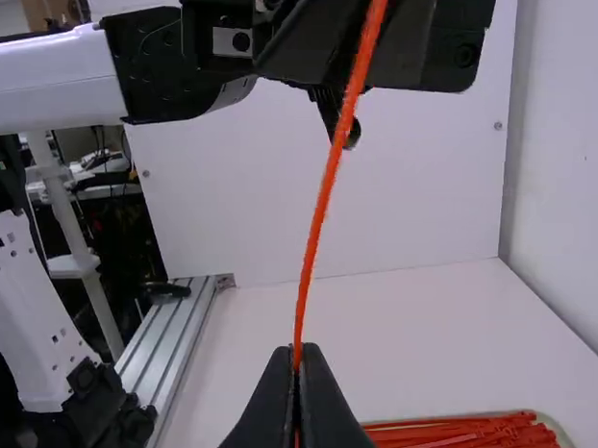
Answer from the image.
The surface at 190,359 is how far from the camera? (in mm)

671 millimeters

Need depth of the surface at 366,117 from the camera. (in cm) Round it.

75 centimeters

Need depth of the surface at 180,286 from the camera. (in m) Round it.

0.82 meters

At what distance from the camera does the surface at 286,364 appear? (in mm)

80 millimeters

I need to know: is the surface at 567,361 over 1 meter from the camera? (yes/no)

no

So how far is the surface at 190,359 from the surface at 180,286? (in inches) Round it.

8 inches

